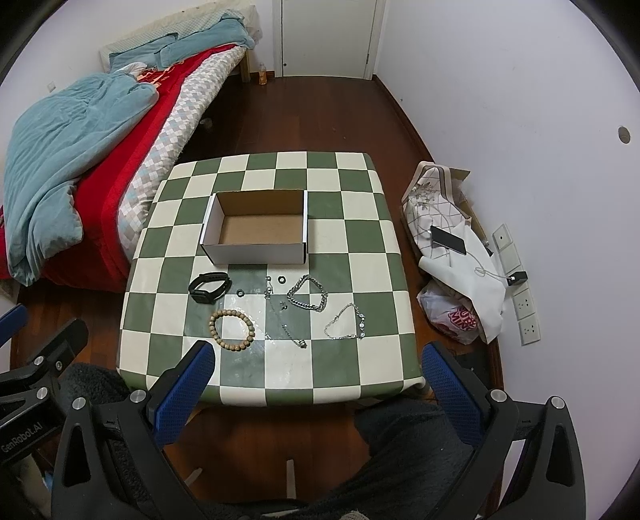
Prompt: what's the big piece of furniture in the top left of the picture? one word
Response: Bed

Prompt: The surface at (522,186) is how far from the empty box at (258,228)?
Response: 86.1 centimetres

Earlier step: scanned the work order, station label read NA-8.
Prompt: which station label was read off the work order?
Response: Station label NA-8

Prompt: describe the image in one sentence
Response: A bedroom seen from above, with two blue-padded grippers in front of a green and white checkered table holding an open box and some bracelets and other jewelry, with a bed to the left and bags by the wall on the right.

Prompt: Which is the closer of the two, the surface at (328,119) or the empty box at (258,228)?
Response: the empty box at (258,228)

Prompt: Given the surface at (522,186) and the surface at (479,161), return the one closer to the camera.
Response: the surface at (522,186)

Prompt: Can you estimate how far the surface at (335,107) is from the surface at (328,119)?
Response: 23.0 centimetres

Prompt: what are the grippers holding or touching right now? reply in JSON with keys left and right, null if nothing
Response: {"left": null, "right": null}

